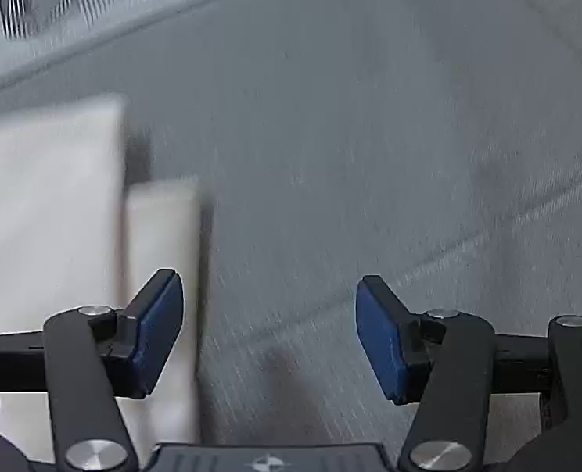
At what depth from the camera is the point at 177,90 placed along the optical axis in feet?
0.982

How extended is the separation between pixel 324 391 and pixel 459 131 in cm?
14.0

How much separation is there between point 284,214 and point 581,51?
19.3cm

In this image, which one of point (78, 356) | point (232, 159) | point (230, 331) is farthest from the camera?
point (232, 159)

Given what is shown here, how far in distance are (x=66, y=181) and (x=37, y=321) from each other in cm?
7.3

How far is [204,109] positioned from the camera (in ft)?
0.960

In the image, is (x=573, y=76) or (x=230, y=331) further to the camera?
(x=573, y=76)

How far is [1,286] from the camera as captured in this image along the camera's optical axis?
0.843 feet

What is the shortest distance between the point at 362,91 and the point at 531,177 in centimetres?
9.6

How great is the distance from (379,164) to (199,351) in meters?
0.119

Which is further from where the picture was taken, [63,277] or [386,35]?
[386,35]

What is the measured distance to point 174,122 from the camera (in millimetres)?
291

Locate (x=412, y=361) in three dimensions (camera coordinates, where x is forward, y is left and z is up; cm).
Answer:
(9.5, -2.0, -2.1)

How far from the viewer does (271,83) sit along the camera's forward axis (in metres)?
0.296

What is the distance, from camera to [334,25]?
309 millimetres

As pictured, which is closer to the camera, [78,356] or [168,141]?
[78,356]

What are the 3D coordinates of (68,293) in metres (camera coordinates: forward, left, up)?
(0.253, 0.101, -0.028)

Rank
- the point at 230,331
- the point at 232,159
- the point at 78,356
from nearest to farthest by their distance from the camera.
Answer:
the point at 78,356
the point at 230,331
the point at 232,159

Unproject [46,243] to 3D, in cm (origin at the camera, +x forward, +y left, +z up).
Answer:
(26.5, 11.7, -0.6)

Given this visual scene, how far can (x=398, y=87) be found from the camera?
0.289 m

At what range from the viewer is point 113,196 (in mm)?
270

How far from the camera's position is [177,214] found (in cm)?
26.7

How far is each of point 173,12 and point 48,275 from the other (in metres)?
0.171
